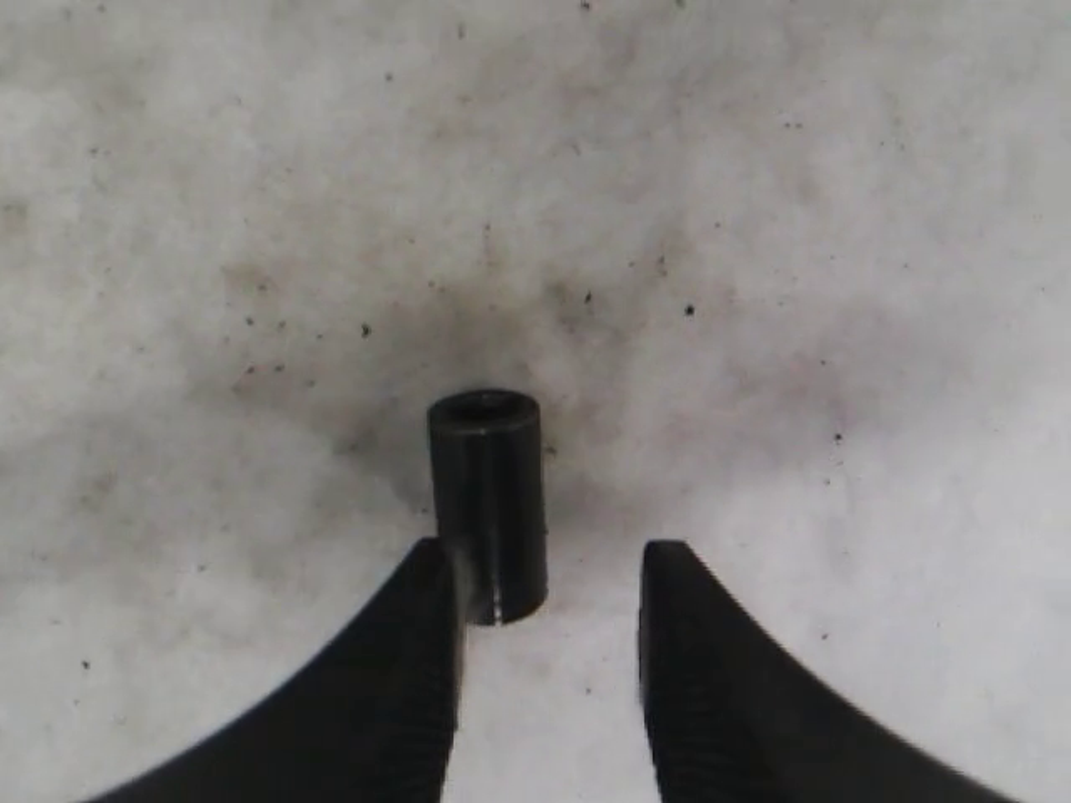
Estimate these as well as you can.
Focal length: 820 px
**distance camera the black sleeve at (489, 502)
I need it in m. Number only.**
0.126

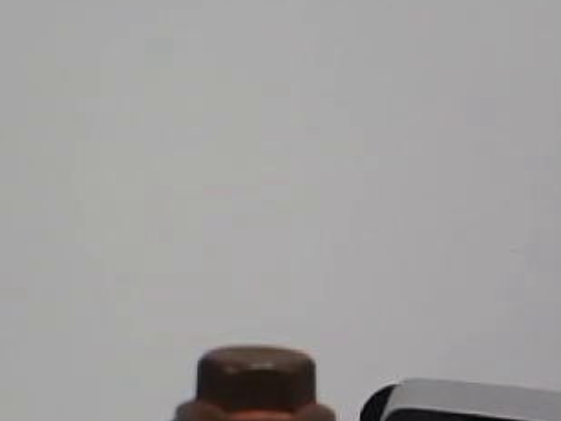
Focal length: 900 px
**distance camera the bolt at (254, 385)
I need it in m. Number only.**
0.107

